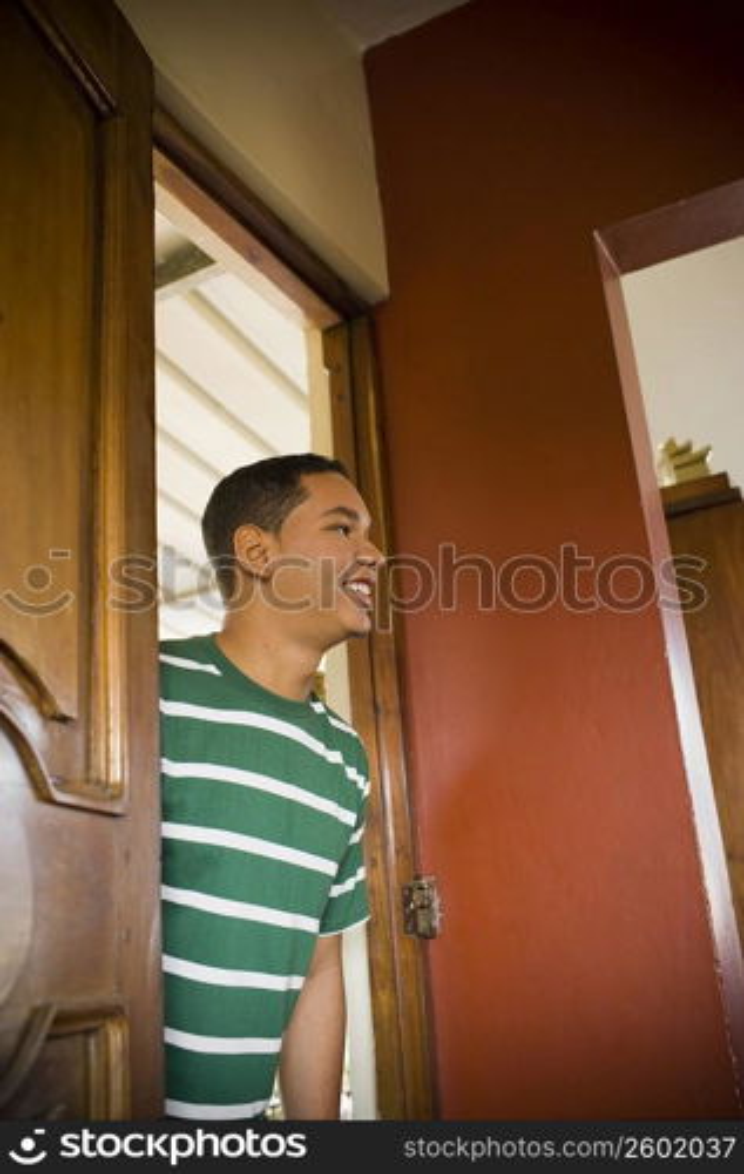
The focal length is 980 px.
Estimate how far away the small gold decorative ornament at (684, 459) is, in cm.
254.7
